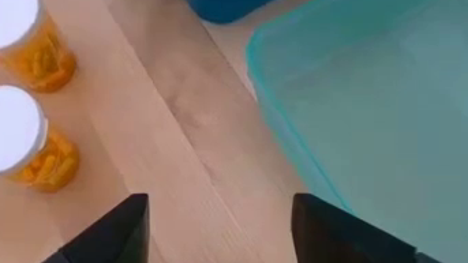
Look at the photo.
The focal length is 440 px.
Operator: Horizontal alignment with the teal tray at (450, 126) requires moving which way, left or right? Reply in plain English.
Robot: Right for the teal tray at (450, 126).
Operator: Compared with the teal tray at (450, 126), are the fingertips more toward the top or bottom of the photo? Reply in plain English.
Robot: The fingertips are nearer the bottom of the photo than the teal tray at (450, 126).
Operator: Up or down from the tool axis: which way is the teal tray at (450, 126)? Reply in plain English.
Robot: To aim directly at the teal tray at (450, 126), the end effector must shift, in its own frame, down.
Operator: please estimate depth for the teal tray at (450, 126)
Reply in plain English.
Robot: The camera is 241 mm from the teal tray at (450, 126).
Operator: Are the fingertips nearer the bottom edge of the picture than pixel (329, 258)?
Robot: No.
